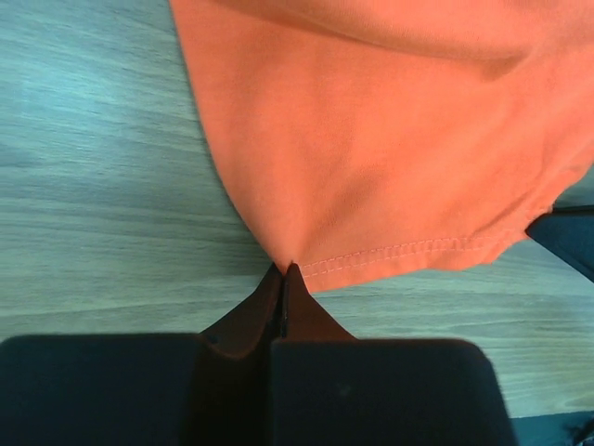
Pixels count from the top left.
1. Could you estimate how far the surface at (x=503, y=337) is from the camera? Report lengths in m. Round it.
~0.24 m
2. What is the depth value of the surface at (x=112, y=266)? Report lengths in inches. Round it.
~5 in
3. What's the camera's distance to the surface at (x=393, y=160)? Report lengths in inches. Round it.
~6 in
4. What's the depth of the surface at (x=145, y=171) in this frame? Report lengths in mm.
~119 mm
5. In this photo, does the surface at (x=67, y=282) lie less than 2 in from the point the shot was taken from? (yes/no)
no
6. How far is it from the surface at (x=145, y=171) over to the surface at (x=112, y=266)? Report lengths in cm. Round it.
~4 cm
